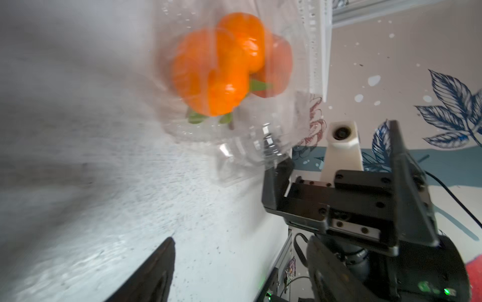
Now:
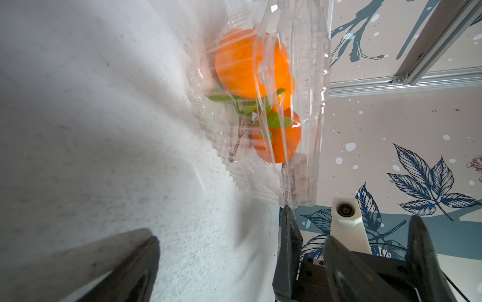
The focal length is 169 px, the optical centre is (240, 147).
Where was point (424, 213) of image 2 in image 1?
[452, 145]
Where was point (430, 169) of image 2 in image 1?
[472, 96]
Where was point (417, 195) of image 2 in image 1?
[448, 126]
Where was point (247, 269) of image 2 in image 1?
[250, 198]
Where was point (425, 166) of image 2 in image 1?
[465, 92]
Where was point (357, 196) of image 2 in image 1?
[375, 134]
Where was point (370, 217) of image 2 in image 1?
[389, 154]
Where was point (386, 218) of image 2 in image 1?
hidden
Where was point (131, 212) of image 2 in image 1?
[110, 133]
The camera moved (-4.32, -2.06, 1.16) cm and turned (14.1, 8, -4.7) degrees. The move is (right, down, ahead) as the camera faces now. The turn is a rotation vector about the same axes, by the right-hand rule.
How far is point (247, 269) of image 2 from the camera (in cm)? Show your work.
Same point in image 1: (250, 198)
Lens distortion: small, but non-square pixels can throw off triangulation
Depth ≈ 25.8 cm
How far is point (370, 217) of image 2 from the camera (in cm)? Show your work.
Same point in image 1: (389, 154)
Lens distortion: small, but non-square pixels can throw off triangulation
Depth ≈ 52.0 cm
